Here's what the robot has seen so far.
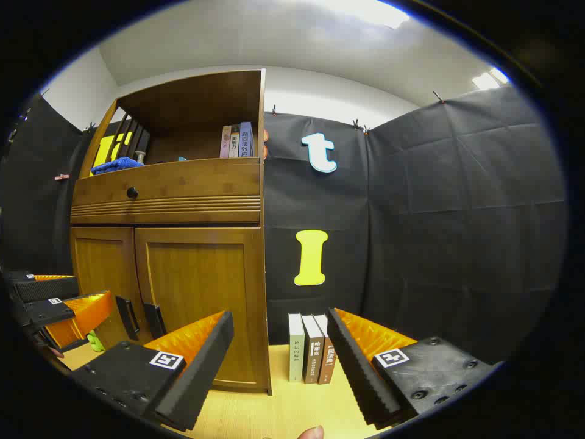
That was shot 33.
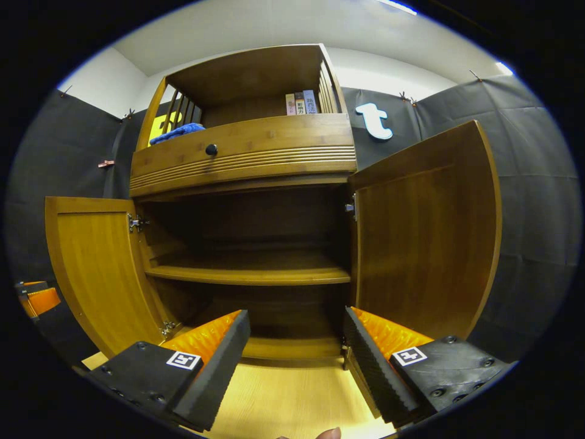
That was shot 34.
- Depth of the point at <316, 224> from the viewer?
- About 75 centimeters from the camera.
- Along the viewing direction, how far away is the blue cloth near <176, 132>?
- Around 42 centimeters.
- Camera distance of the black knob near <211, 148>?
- About 35 centimeters from the camera.
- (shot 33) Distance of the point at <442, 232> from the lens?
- The depth is 66 centimeters.
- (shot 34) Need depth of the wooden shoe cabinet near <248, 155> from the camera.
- The depth is 37 centimeters.
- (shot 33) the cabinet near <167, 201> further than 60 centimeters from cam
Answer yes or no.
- No
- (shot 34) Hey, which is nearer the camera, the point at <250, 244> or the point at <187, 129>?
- The closer one is the point at <187, 129>.
